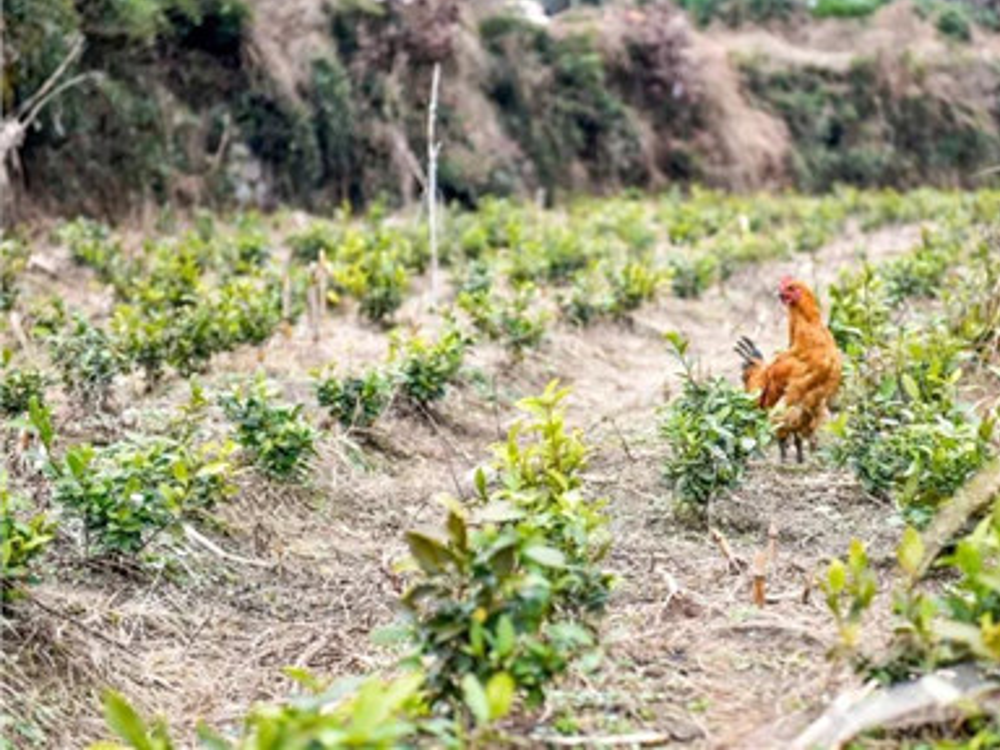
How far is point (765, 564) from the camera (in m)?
2.982
